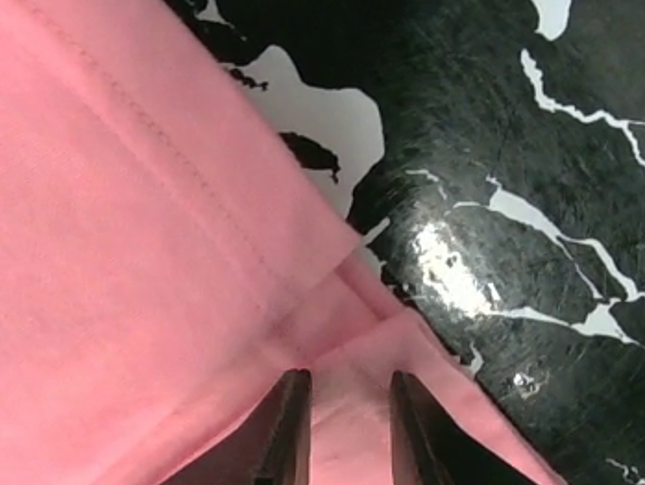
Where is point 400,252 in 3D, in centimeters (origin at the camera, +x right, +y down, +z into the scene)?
(1.6, 0.2, 14.8)

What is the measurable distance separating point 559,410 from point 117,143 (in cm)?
10.8

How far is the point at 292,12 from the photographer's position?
5.36 inches

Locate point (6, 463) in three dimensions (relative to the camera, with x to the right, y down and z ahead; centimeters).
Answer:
(-6.7, 4.7, 15.3)

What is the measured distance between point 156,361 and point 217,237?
29mm

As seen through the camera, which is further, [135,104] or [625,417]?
[625,417]

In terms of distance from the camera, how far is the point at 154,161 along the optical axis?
137mm

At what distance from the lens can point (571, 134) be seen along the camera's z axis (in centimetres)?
14.2

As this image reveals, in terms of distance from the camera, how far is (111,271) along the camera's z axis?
0.143m

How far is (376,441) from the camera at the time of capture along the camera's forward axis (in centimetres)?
15.3

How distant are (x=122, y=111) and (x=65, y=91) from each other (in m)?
0.010

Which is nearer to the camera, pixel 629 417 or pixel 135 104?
pixel 135 104

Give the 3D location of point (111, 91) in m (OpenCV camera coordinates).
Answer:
(-0.037, -0.027, 0.133)

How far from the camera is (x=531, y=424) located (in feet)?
0.519

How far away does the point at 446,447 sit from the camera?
0.100 meters

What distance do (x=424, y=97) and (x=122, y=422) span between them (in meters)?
0.090

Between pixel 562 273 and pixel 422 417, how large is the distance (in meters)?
0.054

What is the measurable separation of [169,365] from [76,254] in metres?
0.028

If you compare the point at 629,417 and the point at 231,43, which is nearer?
the point at 231,43

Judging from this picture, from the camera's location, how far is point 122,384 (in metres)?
0.149

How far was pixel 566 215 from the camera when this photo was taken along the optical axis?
0.147 meters
